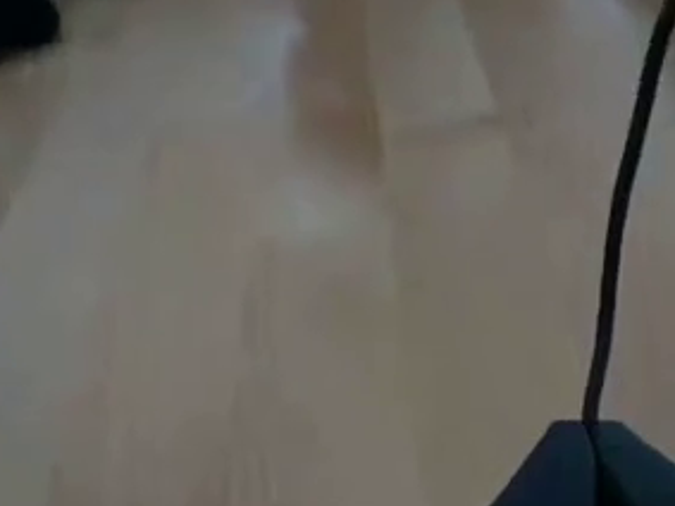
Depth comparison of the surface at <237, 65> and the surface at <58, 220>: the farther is the surface at <237, 65>.
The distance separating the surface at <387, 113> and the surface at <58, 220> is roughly twelve centimetres.
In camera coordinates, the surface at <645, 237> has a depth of twenty-one centimetres.
